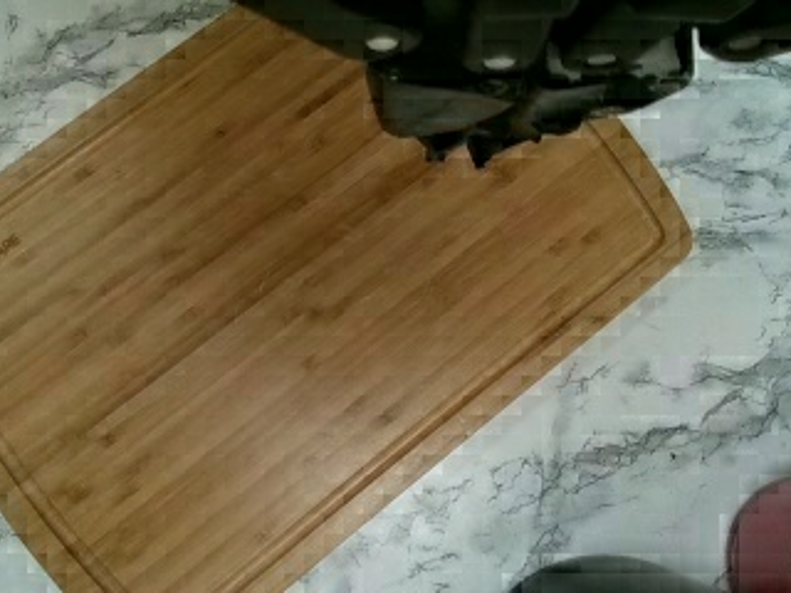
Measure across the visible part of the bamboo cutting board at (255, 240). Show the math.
True span ≈ 29.2 cm
Opposite edges: (137, 77), (421, 469)
Span in pixels = sqrt((421 - 137)^2 + (469 - 77)^2) = 484 px
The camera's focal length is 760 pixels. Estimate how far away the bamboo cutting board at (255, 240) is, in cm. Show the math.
Distance from the camera = focal length * true span / span in pixels = 760 * 29.2 / 484 = 45.9 cm
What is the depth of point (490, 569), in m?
0.428
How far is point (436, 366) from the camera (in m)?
0.436
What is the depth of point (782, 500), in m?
0.414
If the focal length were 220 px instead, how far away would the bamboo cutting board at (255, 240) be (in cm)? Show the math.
Distance from the camera = focal length * true span / span in pixels = 220 * 29.2 / 484 = 13.3 cm
